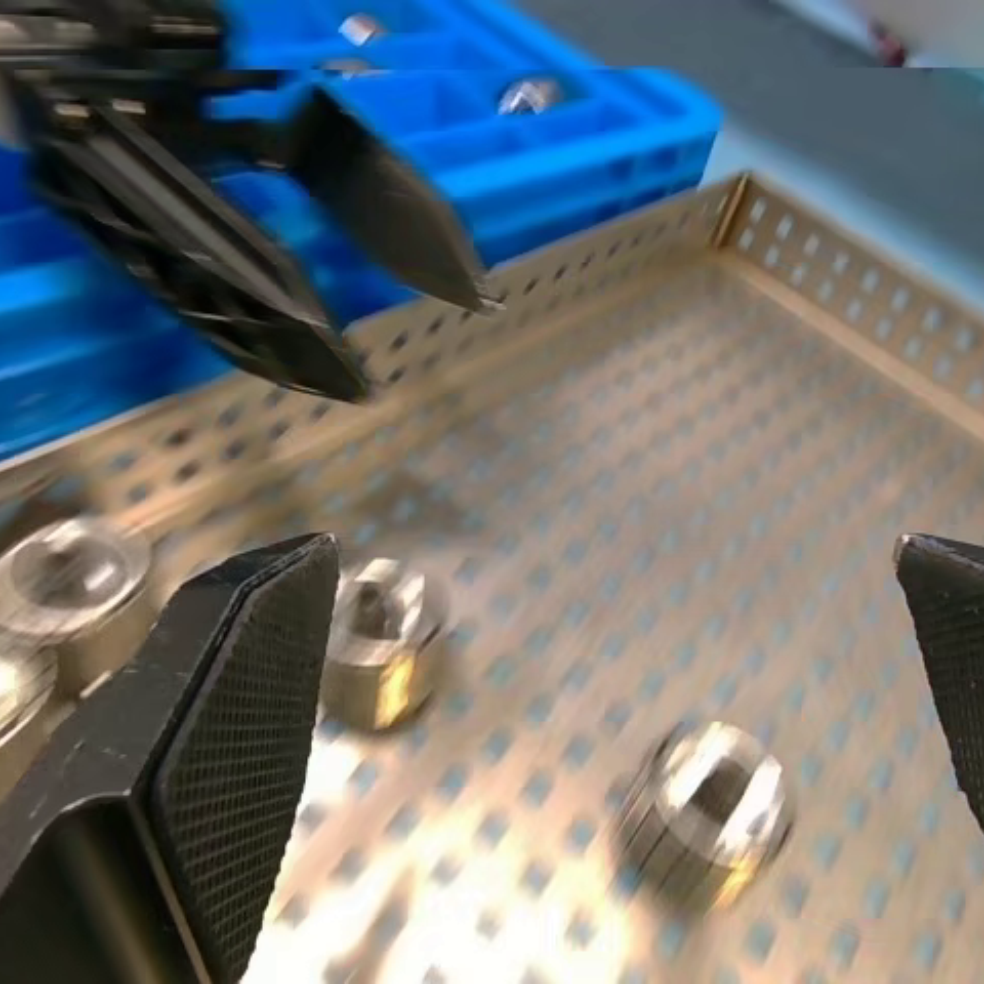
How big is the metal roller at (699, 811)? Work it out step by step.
True size ≈ 3.6 cm
Edges: (637, 775), (773, 856)
Size in pixels = √((773 - 637)² + (856 - 775)²) = 158 px
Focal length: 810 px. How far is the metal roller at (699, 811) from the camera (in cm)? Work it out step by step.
Distance = focal length × true size / size in pixels = 810 × 3.6 / 158 = 18.5 cm
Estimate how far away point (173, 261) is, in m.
0.17
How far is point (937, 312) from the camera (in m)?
0.32
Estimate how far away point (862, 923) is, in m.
0.19
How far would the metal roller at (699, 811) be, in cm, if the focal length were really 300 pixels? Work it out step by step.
Distance = focal length × true size / size in pixels = 300 × 3.6 / 158 = 6.8 cm
